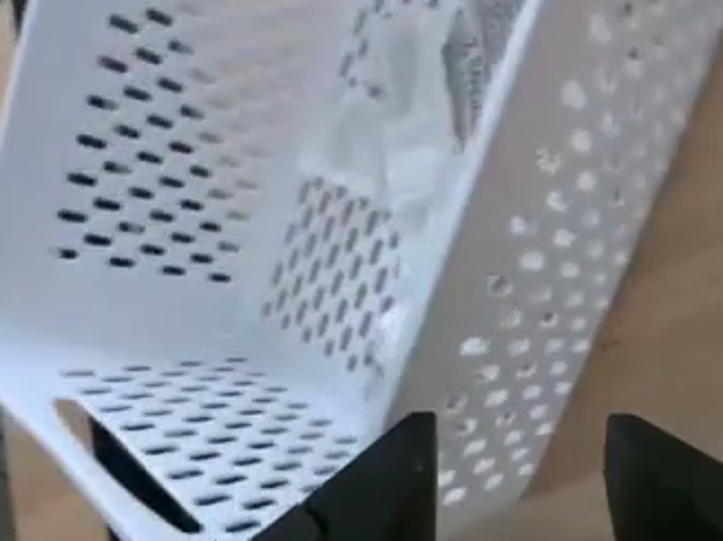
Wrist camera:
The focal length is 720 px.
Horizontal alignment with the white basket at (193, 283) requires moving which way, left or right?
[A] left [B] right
[A] left
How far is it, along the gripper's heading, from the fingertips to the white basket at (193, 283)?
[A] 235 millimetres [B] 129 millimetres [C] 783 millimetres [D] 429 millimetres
[B] 129 millimetres
